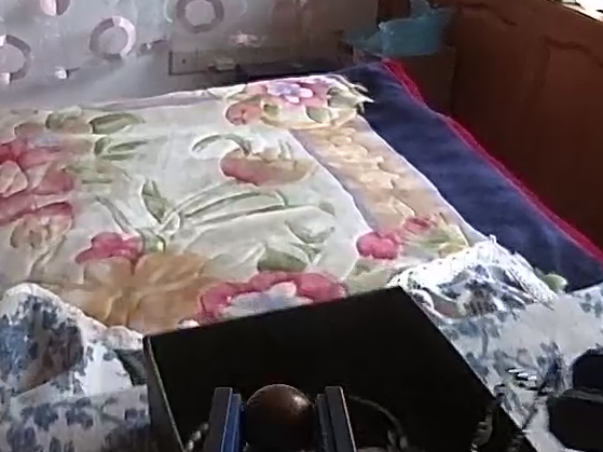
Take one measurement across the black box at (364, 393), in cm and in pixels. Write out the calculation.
Actual span ≈ 16.0 cm
Endpoints: (146, 338), (519, 433)
Span in pixels = √((519 − 146)² + (433 − 338)²) = 385 px
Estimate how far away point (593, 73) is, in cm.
145.6
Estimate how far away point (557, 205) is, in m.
1.652
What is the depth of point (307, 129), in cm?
128.0
